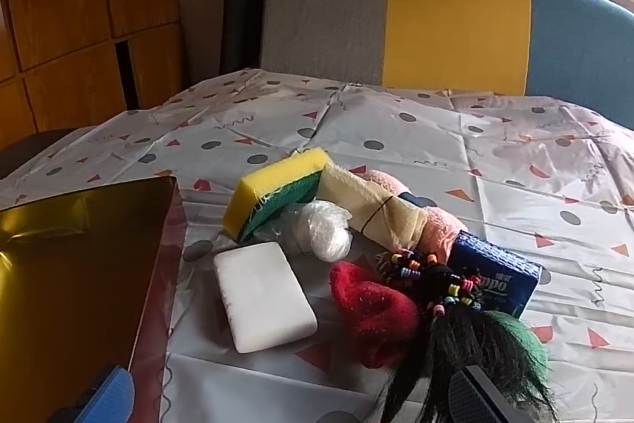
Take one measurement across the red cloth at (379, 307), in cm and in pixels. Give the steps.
Real size ≈ 4.4 cm
Endpoints: (344, 321), (407, 297)
Size in the image = √((407 − 344)² + (321 − 297)²) = 67 px
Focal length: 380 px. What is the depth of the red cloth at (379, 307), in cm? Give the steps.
Depth = focal length × real size ÷ size in the image = 380 × 4.4 ÷ 67 = 25.0 cm
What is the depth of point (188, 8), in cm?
126.0
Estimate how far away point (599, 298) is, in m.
0.272
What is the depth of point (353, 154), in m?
0.499
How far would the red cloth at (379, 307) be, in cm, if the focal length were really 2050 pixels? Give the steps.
Depth = focal length × real size ÷ size in the image = 2050 × 4.4 ÷ 67 = 134.6 cm
